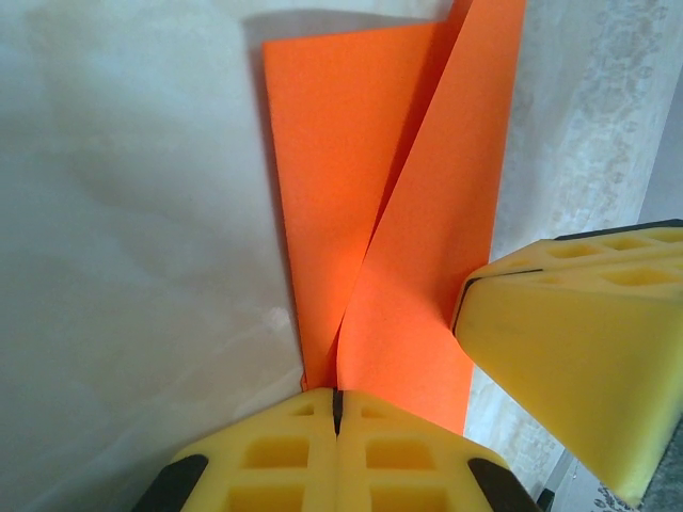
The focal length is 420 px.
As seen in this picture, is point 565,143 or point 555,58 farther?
point 565,143

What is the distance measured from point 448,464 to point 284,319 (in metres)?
0.037

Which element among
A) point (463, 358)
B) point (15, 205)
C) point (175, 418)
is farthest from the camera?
point (463, 358)

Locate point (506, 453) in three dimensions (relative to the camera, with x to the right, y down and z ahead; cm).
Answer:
(10.3, 11.7, 25.0)

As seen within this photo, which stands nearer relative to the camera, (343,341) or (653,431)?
(653,431)

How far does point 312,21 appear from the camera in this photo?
66 millimetres

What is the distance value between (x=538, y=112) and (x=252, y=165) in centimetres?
12.5

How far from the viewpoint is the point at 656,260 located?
0.272 ft

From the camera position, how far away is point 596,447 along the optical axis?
68mm

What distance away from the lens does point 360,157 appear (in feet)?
0.258

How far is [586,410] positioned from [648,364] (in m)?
0.013

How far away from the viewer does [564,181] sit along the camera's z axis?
194 mm

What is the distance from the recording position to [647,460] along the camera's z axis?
0.065m

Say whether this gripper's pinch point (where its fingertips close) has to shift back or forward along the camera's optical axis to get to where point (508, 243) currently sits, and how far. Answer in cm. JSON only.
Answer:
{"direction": "forward", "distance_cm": 6.5}

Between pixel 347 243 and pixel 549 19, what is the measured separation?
0.113 meters

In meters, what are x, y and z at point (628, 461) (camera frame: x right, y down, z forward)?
(0.046, 0.032, 0.066)

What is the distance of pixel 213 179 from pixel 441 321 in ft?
0.224

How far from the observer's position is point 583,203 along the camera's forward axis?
234 millimetres

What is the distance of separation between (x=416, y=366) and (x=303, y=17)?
0.258 ft

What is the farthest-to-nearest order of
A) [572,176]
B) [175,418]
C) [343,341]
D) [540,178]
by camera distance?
1. [572,176]
2. [540,178]
3. [343,341]
4. [175,418]

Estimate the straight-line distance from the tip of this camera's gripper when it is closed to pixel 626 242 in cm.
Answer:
7.9

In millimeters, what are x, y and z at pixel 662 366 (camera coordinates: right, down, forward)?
(49, 16, 62)

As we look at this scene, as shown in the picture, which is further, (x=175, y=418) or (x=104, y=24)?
(x=175, y=418)

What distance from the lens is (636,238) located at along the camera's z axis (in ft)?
0.326

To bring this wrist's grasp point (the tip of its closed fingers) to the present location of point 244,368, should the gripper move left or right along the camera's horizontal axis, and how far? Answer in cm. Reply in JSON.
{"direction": "left", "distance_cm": 1.7}

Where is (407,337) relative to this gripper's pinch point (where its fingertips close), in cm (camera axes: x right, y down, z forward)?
(1.6, -1.6, 0.5)

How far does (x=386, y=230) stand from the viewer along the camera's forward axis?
8.9 centimetres
